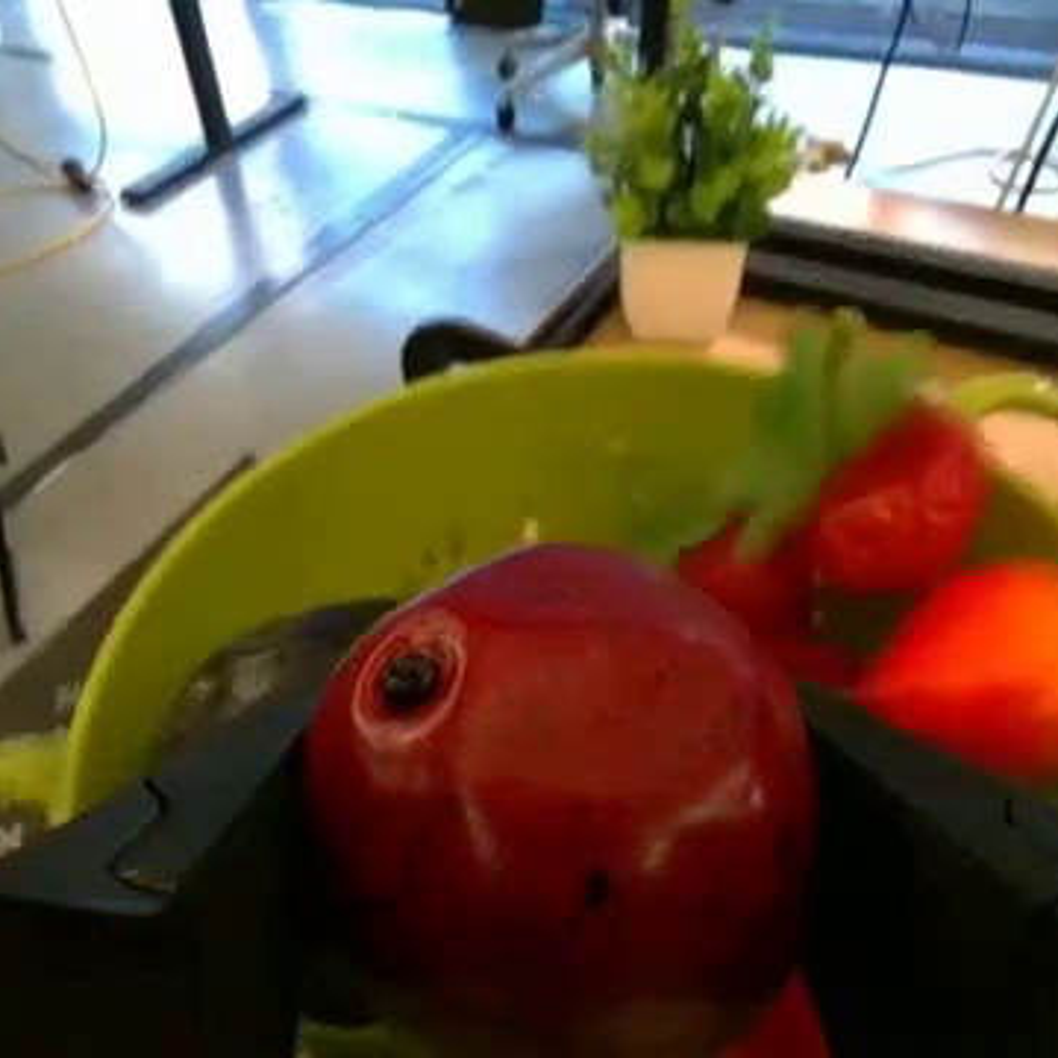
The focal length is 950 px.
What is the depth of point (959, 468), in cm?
14.8
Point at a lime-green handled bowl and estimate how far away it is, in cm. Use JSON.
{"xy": [539, 445], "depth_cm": 18.6}
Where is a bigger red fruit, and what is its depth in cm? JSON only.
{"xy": [565, 794], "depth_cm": 7.3}
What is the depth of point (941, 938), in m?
0.068
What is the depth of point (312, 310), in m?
2.173
